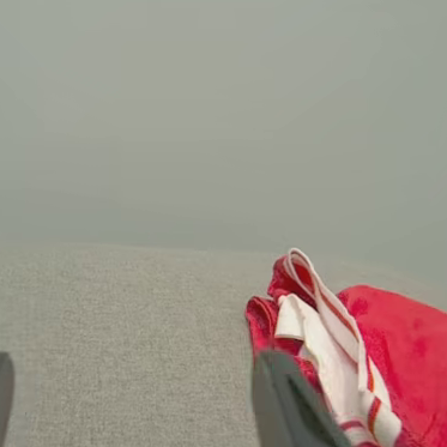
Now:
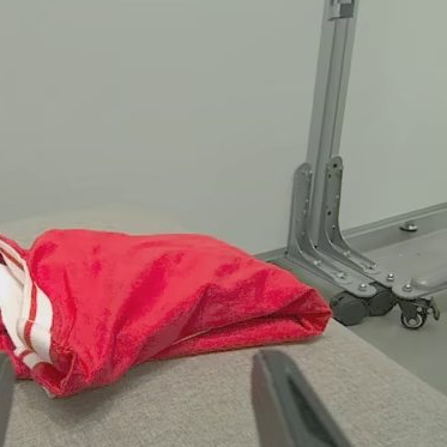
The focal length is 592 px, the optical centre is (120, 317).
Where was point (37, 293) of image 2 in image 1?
[369, 361]
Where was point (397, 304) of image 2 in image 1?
out of view
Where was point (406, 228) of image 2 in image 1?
out of view
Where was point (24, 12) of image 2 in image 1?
[345, 44]
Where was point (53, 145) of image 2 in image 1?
[326, 182]
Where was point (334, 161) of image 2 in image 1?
out of view
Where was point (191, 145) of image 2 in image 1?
out of view
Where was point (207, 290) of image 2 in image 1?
out of view
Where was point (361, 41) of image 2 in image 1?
out of view
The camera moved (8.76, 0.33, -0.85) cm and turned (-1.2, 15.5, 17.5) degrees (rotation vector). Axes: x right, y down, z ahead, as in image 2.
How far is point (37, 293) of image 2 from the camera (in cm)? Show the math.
Match in image 1: (369, 361)
Lens distortion: small
Corrected for the turn = (369, 361) rotated by (1.2, -15.5, -17.5) degrees = (198, 298)
Parallax in x = 198 - 37 = 161 px
Pixels from centre = 198 - 120 = 78 px
Depth = (focal length * move right - pixels from centre * move ahead) / parallax = (592 * 8.76 - 78 * (-0.85)) / 161 = (5185.92 - (-66.3)) / 161 = 5252.22 / 161 = 32.6 cm
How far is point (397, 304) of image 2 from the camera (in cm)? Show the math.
Match in image 1: out of view, so can't triangulate
Depth ≈ 101.5 cm
